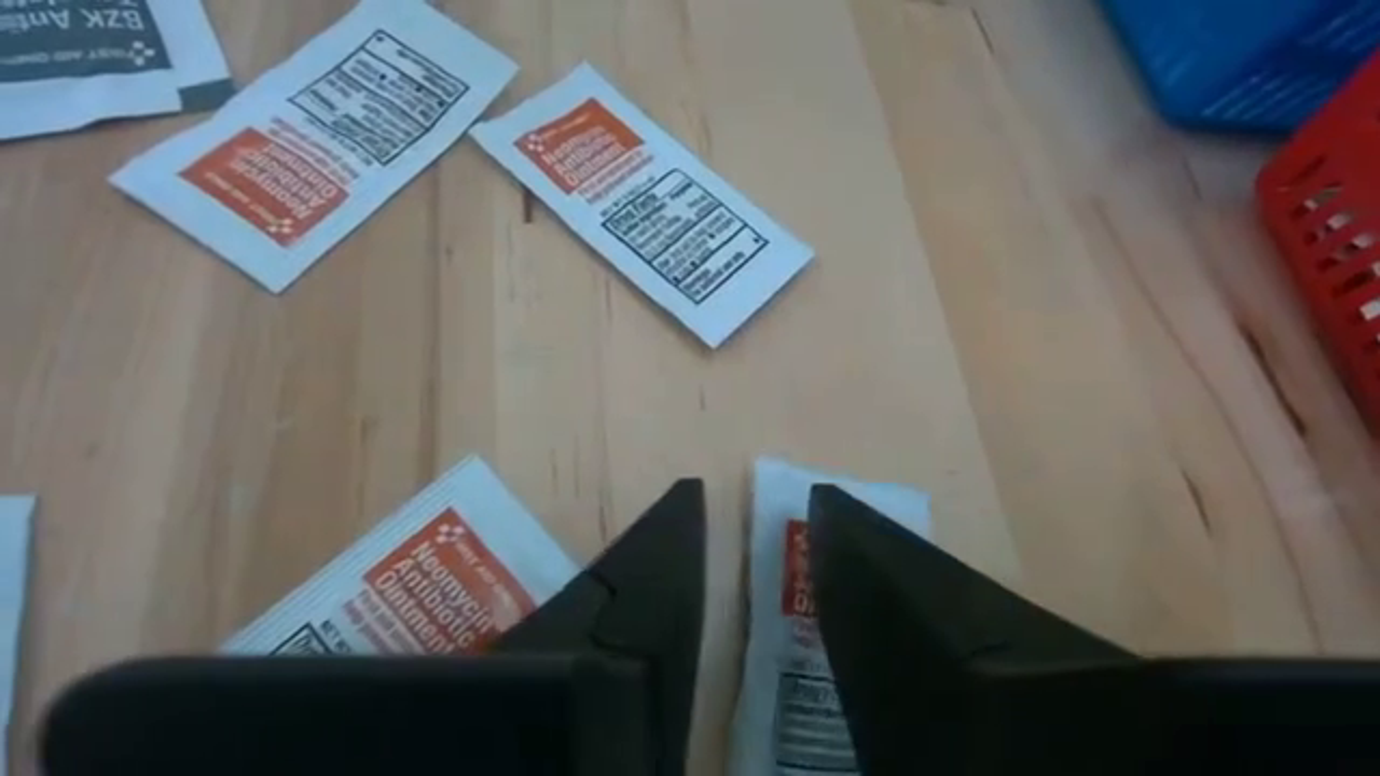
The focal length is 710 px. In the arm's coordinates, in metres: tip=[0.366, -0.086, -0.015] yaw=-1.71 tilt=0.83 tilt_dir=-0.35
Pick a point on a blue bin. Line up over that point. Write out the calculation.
Blue bin: at (1247, 61)
Spot straight below the gripper: (748, 517)
Gap right in the image ≈ 0.119 m
Gap up in the image ≈ 0.111 m
Image right, in the arm's axes = (cos(yaw), sin(yaw)) = (cos(-1.71), sin(-1.71)) = (-0.139, -0.990)
Image up, in the arm's axes = (-sin(yaw), cos(yaw)) = (0.990, -0.139)
Move = gap right · image right + gap up · image up = 0.119 · (-0.139, -0.990) + 0.111 · (0.990, -0.139) = (0.093, -0.133) m
Target = tip + move = (0.366, -0.086) + (0.093, -0.133) = (0.459, -0.219) m
Distance to move = √(0.093² + (-0.133)²) = 0.162 m
Already lined up (within 0.02 m)? 0.162 ≥ 0.02, so no
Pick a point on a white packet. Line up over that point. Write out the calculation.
White packet: at (678, 229)
Spot straight below the gripper: (748, 517)
Gap right in the image ≈ -0.013 m
Gap up in the image ≈ 0.055 m
Image right, in the arm's axes = (cos(yaw), sin(yaw)) = (cos(-1.71), sin(-1.71)) = (-0.139, -0.990)
Image up, in the arm's axes = (-sin(yaw), cos(yaw)) = (0.990, -0.139)
Move = gap right · image right + gap up · image up = -0.013 · (-0.139, -0.990) + 0.055 · (0.990, -0.139) = (0.056, 0.005) m
Target = tip + move = (0.366, -0.086) + (0.056, 0.005) = (0.422, -0.081) m
Distance to move = √(0.056² + 0.005²) = 0.056 m
Already lined up (within 0.02 m)? 0.056 ≥ 0.02, so no
